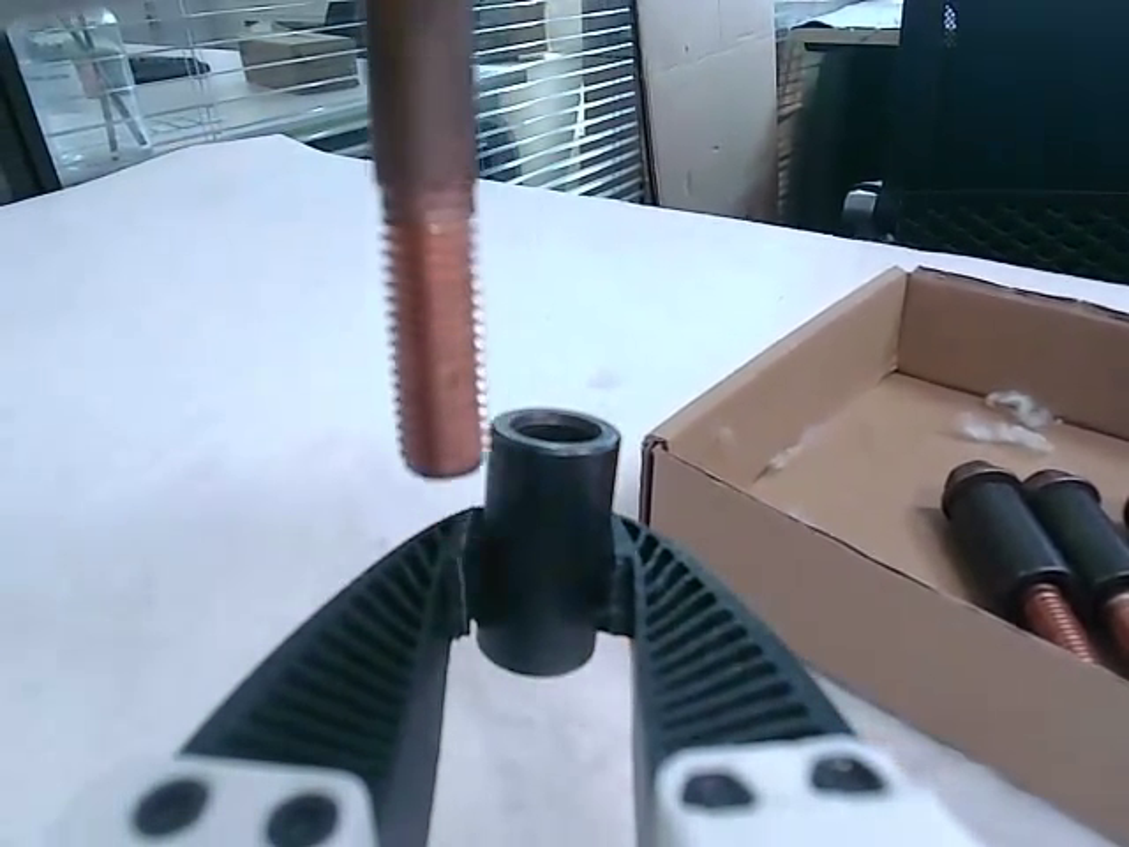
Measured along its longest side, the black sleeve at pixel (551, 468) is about 4.2 centimetres.
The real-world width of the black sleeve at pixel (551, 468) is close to 2.0 centimetres.
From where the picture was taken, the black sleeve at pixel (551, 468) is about 11.3 centimetres away.
